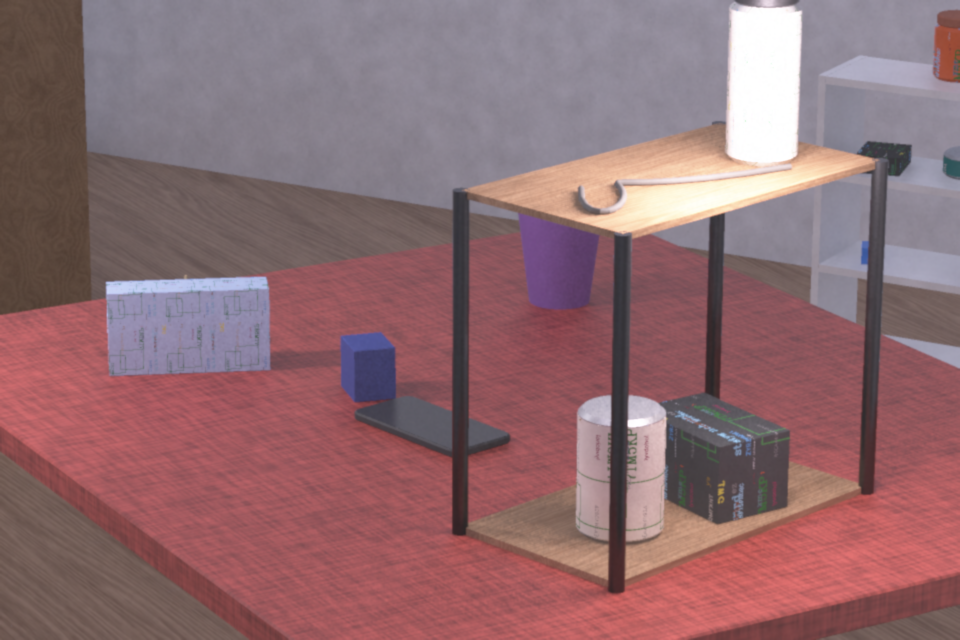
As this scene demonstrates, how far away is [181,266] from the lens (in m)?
6.581

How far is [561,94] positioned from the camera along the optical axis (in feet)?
22.261

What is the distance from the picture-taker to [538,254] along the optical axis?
3.398 meters

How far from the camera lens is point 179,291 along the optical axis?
3.184 metres

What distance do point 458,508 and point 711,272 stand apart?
35.3 centimetres

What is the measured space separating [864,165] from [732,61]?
0.475 ft

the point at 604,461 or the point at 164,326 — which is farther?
the point at 164,326

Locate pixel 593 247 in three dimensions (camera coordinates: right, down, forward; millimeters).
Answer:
(117, -75, 3407)

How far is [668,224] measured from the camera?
8.632ft

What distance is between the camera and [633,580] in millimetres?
2698

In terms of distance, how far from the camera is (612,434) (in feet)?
8.661

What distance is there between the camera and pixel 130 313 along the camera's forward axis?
3.184m

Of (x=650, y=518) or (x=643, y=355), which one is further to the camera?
(x=643, y=355)

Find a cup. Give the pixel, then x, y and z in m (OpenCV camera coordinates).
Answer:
(557, 263), at (0.080, -0.058, 3.394)

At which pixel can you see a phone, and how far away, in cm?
[427,425], 304.4 cm

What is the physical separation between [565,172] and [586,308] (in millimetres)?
661

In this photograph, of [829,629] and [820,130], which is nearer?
[829,629]

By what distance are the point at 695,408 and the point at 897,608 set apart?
285 mm

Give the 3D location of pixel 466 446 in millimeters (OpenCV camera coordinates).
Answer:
(-11, 107, 2778)
